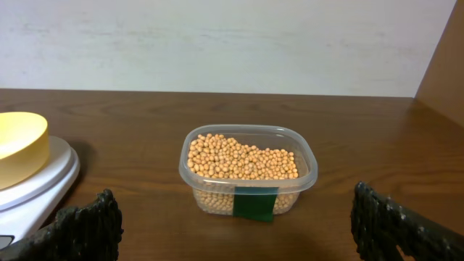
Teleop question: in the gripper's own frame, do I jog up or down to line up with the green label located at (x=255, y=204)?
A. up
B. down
B.
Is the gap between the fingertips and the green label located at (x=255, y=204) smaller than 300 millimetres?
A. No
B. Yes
B.
